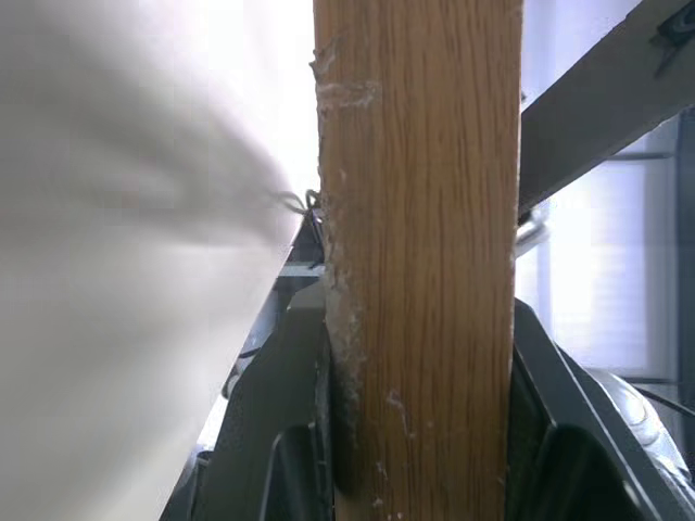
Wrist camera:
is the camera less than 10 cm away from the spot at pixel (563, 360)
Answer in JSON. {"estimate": true}
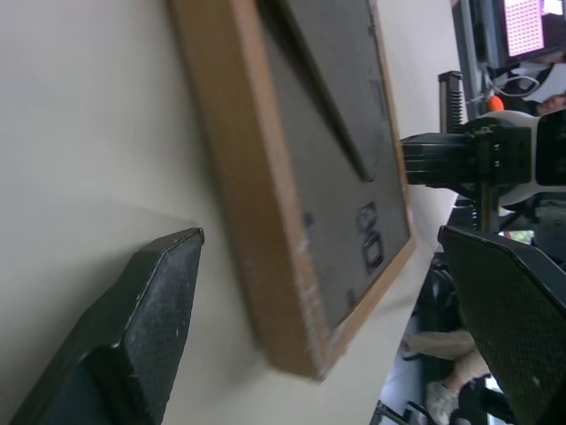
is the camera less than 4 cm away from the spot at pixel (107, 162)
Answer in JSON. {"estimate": false}
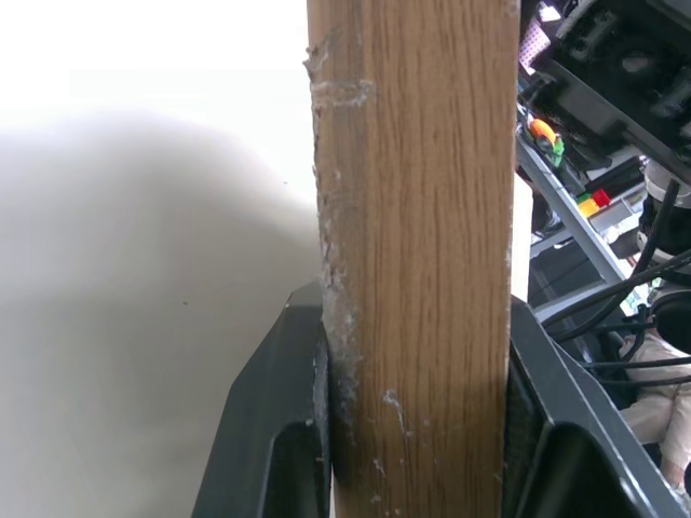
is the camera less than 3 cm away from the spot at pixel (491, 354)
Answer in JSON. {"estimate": false}
